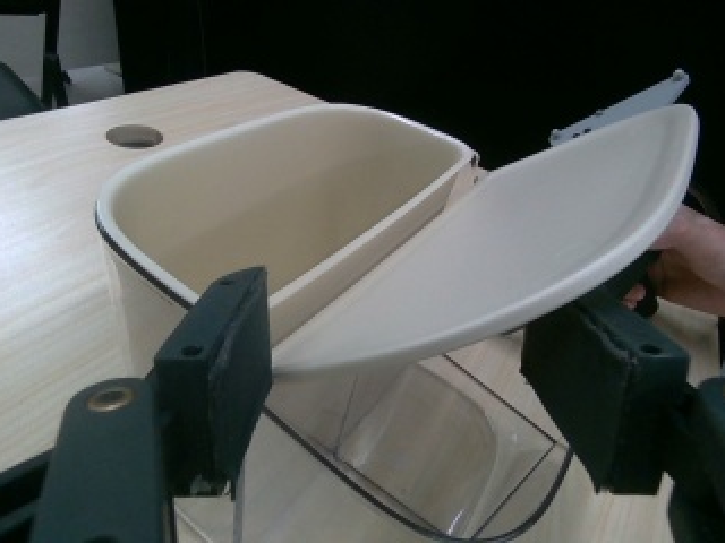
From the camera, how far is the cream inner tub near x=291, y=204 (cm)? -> 23.1 cm.
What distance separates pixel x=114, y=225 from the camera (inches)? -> 5.1 in.
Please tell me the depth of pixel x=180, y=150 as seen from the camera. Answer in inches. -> 6.7 in.
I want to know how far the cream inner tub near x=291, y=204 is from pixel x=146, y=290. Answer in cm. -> 11.5 cm.
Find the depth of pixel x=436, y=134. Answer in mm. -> 228 mm.
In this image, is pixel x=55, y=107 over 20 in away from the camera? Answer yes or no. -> Yes.
